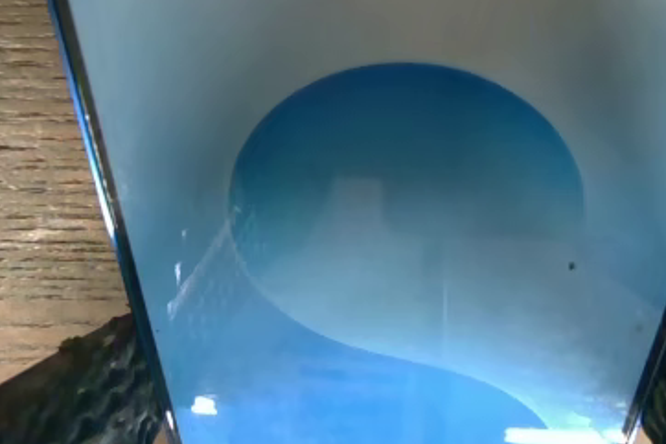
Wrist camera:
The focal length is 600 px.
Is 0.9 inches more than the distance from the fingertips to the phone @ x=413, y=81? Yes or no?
no
